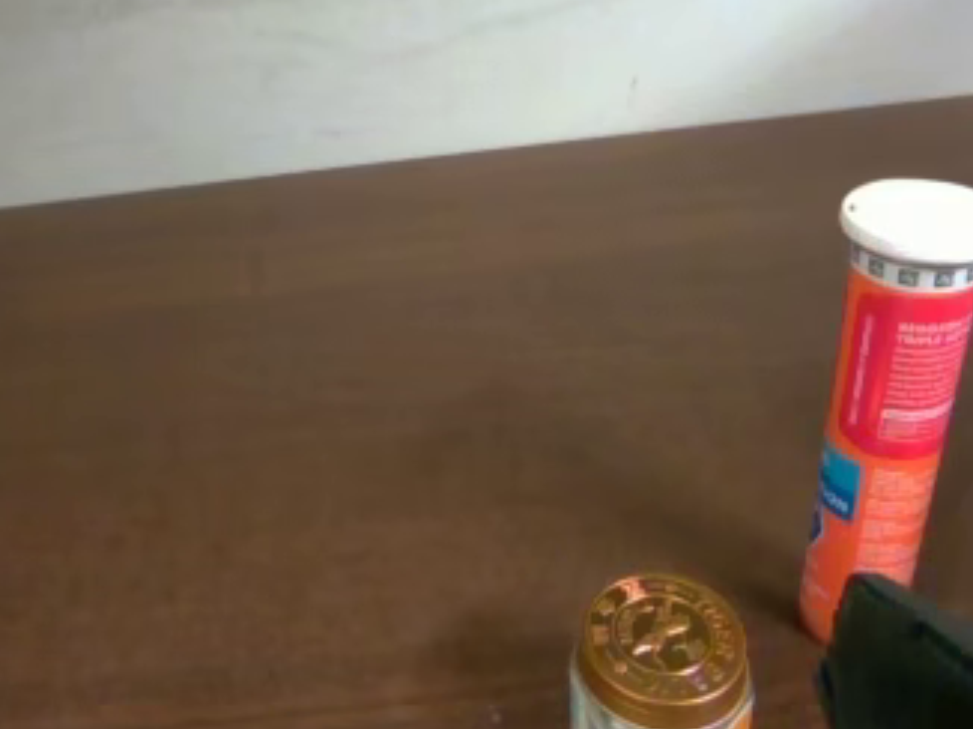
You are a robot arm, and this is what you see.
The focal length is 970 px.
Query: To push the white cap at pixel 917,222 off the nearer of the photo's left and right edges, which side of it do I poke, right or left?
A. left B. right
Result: A.
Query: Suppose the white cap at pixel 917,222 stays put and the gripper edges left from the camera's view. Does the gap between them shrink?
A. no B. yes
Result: A.
